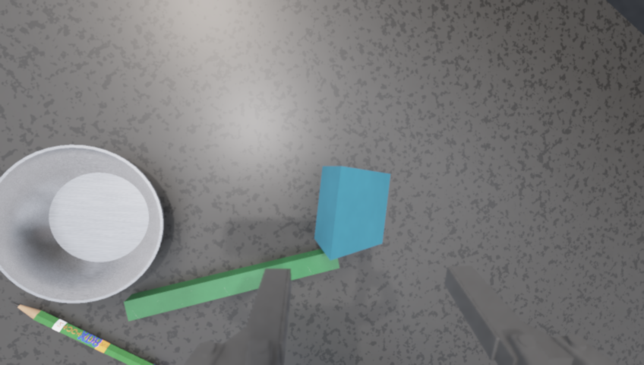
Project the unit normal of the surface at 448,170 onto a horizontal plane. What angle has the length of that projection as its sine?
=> Around 0 deg.
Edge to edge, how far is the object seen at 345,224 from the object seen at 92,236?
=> Around 0.132 m.
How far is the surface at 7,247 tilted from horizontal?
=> Around 70 deg.
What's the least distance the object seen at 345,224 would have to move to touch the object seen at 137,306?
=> Around 0.006 m.
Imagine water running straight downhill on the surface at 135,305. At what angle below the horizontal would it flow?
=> Around 0 deg.
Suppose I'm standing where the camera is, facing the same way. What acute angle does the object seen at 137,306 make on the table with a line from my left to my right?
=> Around 11 deg.
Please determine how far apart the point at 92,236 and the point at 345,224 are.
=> Around 0.221 m.
